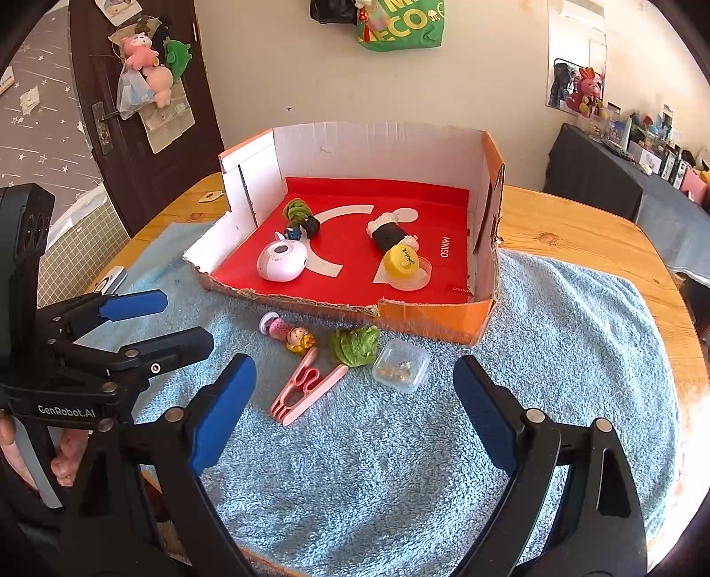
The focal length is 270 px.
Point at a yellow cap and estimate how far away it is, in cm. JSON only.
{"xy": [400, 259], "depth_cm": 23.0}
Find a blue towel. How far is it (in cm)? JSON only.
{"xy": [383, 481], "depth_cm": 13.5}
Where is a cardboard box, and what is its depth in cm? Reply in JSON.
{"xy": [452, 157], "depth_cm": 28.2}
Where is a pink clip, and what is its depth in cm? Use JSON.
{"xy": [304, 381], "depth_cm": 17.9}
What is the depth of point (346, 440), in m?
0.16
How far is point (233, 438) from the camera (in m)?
0.16
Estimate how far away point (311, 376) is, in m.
0.19
